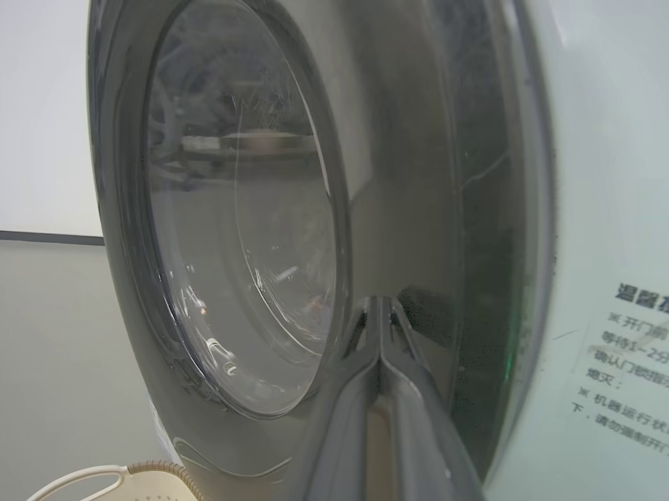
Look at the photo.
Does the surface at column 28, row 424 fall at a range of less than 40 cm from the camera? (Y/N)
Answer:
N
How far away from the viewer does the surface at column 72, row 452 sit, in cm? Reply in plain English.
Answer:
The surface at column 72, row 452 sits 53.7 cm from the camera.
Depth estimate for the surface at column 17, row 395, please. Answer in cm. Reply in plain English.
Answer:
Judging by eye, the surface at column 17, row 395 is 64.4 cm from the camera.
Is the surface at column 129, row 422 nearer the camera than the surface at column 65, row 327, or is it the reverse? Reply in plain English.
Answer:
Of the surface at column 129, row 422 and the surface at column 65, row 327, the shallower in depth is the surface at column 129, row 422.
How far is the surface at column 24, row 433 from me, looking through this camera, in cm? Reply in plain English.
Answer:
The distance between the lens and the surface at column 24, row 433 is 56.7 cm.
Distance from camera to the surface at column 4, row 447: does it exceed 40 cm? (Y/N)
Answer:
Y
